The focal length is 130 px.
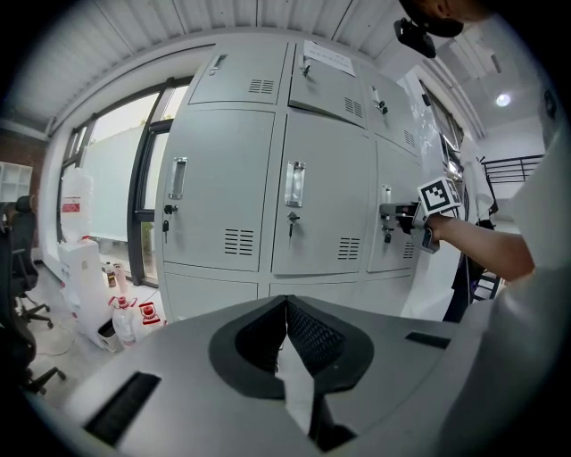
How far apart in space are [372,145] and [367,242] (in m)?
0.311

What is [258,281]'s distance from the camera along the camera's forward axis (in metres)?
0.328

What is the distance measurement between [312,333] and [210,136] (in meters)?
0.422

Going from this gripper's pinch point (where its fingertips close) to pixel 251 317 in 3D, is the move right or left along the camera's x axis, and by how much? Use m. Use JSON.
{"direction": "left", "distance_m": 0.029}

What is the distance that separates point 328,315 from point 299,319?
0.076ft

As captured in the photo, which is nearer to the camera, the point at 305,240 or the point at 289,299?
the point at 289,299

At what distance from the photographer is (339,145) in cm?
32.4

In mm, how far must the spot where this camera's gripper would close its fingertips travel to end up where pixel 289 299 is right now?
10

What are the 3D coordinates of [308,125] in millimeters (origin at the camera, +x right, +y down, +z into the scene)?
(63, -283, 307)

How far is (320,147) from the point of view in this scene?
0.316 metres

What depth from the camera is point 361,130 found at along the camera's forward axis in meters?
0.332

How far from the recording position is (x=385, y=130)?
34.7 cm

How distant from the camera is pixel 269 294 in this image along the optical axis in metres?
0.336

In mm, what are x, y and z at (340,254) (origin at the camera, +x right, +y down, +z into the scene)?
(153, 68, 352)

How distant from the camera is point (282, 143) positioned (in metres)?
0.305

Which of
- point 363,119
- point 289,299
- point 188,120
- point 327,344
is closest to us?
point 327,344

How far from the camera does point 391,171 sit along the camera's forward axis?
361 millimetres

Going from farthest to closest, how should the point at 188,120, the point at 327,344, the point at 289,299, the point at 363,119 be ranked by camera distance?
the point at 363,119 > the point at 188,120 > the point at 289,299 > the point at 327,344

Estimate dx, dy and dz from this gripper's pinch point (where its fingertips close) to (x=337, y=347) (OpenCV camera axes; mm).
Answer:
(19, 6, -57)

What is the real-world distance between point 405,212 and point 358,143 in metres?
0.241

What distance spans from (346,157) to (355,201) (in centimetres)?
12.6

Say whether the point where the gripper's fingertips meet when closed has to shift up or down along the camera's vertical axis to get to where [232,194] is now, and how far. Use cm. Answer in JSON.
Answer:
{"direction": "up", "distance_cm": 13.8}

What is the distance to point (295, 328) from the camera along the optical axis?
89mm

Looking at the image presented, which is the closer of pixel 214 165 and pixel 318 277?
pixel 214 165

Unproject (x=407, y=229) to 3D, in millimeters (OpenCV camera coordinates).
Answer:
(348, -1, 306)

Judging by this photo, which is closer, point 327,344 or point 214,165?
point 327,344

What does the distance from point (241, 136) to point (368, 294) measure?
0.610 metres
